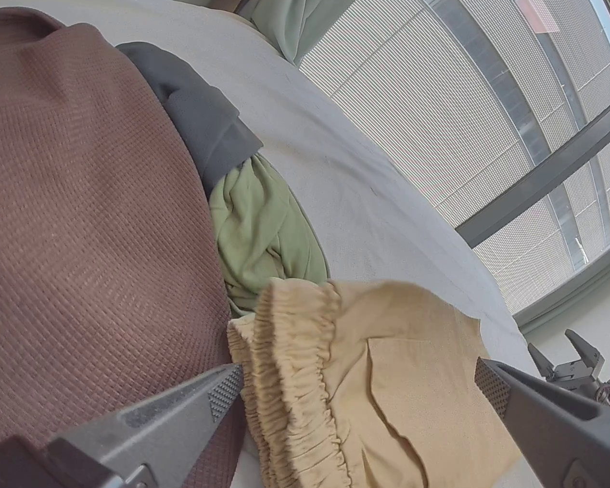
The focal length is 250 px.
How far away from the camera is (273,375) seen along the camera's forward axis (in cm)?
9.5

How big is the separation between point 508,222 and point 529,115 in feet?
1.998

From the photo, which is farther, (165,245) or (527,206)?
(527,206)

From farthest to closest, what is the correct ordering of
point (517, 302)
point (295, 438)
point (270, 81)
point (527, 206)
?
point (517, 302)
point (527, 206)
point (270, 81)
point (295, 438)

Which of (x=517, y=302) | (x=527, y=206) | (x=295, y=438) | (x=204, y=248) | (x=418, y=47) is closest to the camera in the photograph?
(x=295, y=438)

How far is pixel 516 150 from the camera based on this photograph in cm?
101.9

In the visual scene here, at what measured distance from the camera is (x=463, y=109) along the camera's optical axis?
97.4 cm

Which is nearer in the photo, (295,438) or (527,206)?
(295,438)

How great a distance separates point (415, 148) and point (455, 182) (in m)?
0.316

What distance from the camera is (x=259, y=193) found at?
17.4 centimetres

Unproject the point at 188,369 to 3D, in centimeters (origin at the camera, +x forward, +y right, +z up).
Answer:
(9.4, -4.9, -5.1)

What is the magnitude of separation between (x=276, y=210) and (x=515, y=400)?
16.5cm

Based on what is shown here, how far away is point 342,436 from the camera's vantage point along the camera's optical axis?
94mm

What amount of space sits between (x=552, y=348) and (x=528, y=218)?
3.520 ft

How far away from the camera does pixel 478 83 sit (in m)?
0.842

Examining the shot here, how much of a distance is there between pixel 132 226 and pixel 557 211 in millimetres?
1973

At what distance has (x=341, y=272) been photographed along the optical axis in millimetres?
246

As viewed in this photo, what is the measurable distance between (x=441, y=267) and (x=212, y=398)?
56.3 cm

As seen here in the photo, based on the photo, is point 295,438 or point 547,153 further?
point 547,153

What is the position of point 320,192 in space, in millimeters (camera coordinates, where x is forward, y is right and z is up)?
(317, 19, 67)

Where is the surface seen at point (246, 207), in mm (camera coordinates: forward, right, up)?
(159, -38, 23)

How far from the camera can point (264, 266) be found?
157 millimetres

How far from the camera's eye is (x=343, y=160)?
46.2cm
